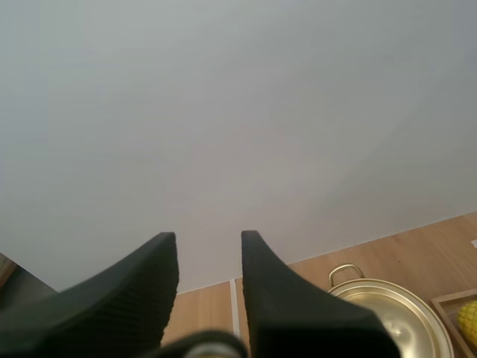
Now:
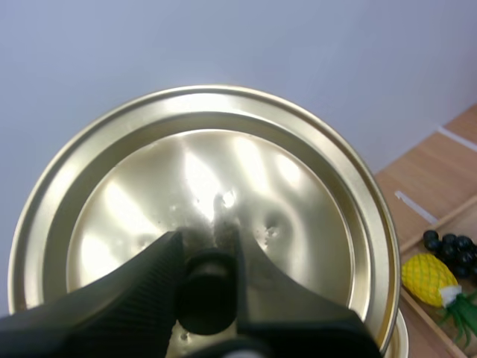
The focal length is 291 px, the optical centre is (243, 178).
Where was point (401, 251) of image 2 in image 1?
[465, 295]
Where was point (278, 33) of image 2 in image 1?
[394, 43]
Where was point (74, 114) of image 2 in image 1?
[210, 66]
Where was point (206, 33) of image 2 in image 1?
[332, 27]
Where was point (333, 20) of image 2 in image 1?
[452, 42]
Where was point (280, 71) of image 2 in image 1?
[386, 78]
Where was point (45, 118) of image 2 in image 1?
[190, 64]
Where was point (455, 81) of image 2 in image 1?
out of view
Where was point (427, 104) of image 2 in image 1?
out of view
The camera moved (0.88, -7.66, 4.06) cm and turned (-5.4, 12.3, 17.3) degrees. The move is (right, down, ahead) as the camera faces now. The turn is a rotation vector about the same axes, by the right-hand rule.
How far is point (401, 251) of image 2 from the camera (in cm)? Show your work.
Match in image 1: (465, 295)
Lens distortion: small
Corrected for the turn = (465, 295) rotated by (5.4, -12.3, -17.3) degrees = (393, 200)
Shift in y = 200 - 251 = -51 px
Pixels from centre = 200 - 178 = 22 px
Depth = (focal length * move down - pixels from centre * move ahead) / shift = (291 * (-7.66) - 22 * 4.06) / (-51) = (-2229.06 - 89.32) / (-51) = -2318.38 / (-51) = 45.5 cm
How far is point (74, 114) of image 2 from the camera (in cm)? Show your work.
Match in image 1: (210, 66)
Lens distortion: small
Corrected for the turn = (210, 66) rotated by (5.4, -12.3, -17.3) degrees = (102, 52)
Shift in y = 52 - 114 = -62 px
Pixels from centre = 52 - 178 = -126 px
Depth = (focal length * move down - pixels from centre * move ahead) / shift = (291 * (-7.66) - (-126) * 4.06) / (-62) = (-2229.06 - (-511.56)) / (-62) = -1717.5 / (-62) = 27.7 cm
